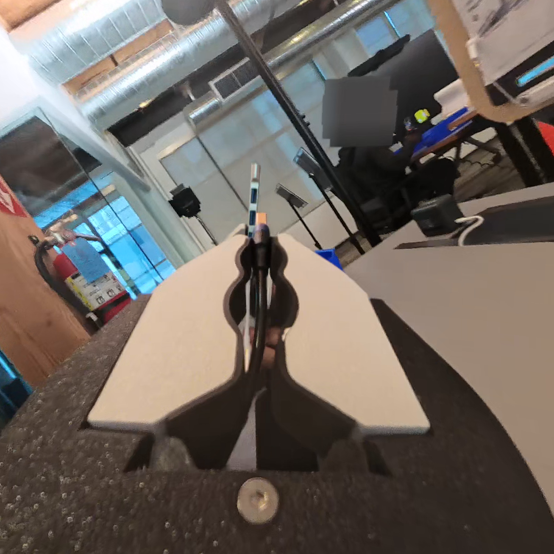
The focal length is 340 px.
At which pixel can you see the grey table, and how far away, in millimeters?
(514, 343), 298 millimeters

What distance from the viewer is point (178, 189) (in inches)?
143.06

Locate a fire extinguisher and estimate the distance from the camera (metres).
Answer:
[74, 273], 0.810 metres

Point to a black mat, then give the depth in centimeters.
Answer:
[536,211], 50.0 centimeters

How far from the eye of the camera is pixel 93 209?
4.18m

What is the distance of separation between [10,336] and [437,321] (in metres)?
0.89

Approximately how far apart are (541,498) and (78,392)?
0.271 feet

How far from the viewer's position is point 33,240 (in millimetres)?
835

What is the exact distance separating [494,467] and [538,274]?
1.259 feet

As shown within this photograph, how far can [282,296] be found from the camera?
3.87 inches

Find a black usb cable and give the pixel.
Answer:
(260,281)

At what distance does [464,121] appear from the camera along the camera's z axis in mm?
2008

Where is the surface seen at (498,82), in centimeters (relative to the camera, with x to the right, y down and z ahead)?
(23.0, -20.5, 36.4)

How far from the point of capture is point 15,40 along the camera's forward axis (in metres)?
2.20

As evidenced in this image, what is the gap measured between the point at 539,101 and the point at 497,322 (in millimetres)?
211

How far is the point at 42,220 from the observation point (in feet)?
12.73

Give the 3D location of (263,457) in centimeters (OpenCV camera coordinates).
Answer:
(-1.2, 14.2, 27.6)

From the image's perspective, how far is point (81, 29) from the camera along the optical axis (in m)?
2.29
